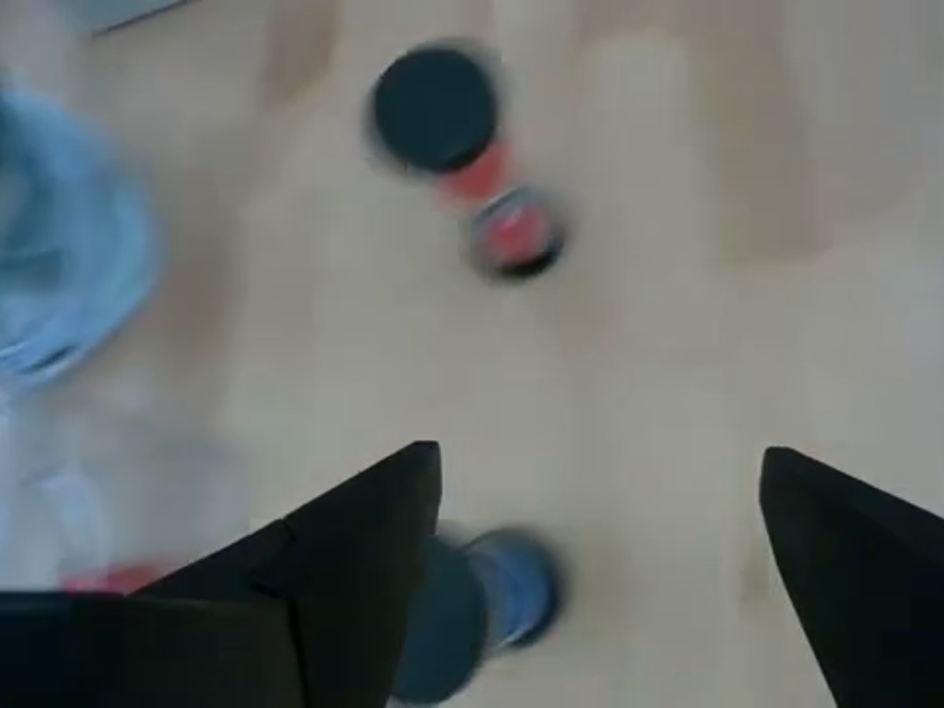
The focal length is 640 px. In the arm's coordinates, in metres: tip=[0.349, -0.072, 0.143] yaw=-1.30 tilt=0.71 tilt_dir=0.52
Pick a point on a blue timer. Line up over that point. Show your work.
Blue timer: pixel (522, 590)
Spot straight below the gripper: (648, 532)
Error right in the image: about -0.044 m
Error up in the image: about -0.021 m
Image right, in the arm's axes = (cos(yaw), sin(yaw)) = (cos(-1.30), sin(-1.30)) = (0.267, -0.964)
Image up, in the arm's axes = (-sin(yaw), cos(yaw)) = (0.964, 0.267)
Move = error right * image right + error up * image up = -0.044 * (0.267, -0.964) + (-0.021) * (0.964, 0.267) = (-0.032, 0.037) m
New position = tip + move = (0.349, -0.072) + (-0.032, 0.037) = (0.317, -0.035) m
Length of the move = sqrt((-0.032)^2 + 0.037^2) = 0.049 m
Lined up before the move (within 0.02 m)? 0.049 >= 0.02, so no
